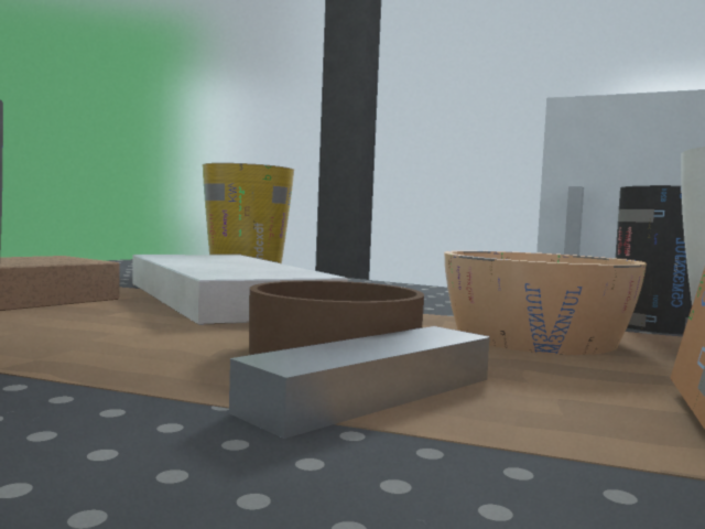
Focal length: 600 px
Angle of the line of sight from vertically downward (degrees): 86
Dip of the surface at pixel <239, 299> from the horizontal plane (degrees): 90
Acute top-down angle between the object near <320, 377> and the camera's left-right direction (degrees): 45
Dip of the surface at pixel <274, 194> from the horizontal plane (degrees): 85
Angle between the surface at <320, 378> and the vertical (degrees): 0
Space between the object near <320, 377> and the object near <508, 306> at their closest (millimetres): 55
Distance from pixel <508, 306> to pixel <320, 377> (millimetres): 150
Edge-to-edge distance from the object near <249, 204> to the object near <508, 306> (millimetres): 259
